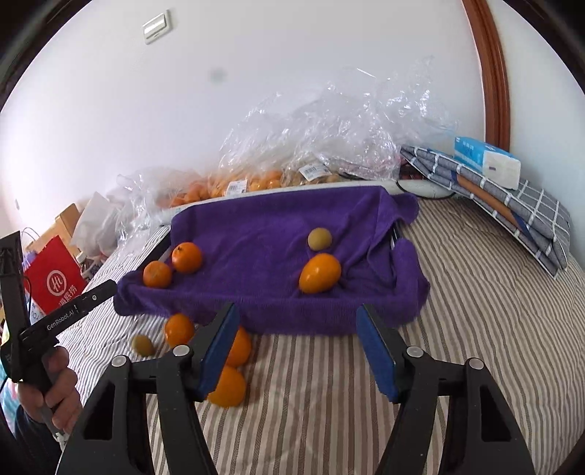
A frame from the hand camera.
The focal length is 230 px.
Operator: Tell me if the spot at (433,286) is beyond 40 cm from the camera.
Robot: no
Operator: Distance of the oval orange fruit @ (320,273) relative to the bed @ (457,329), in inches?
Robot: 5.4 in
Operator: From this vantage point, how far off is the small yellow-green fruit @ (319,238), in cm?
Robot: 25.1 cm
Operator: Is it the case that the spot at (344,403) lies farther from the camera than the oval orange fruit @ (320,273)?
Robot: no
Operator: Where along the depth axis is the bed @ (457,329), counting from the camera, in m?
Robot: 0.149 m
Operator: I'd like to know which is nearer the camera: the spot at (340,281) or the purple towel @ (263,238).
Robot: the spot at (340,281)
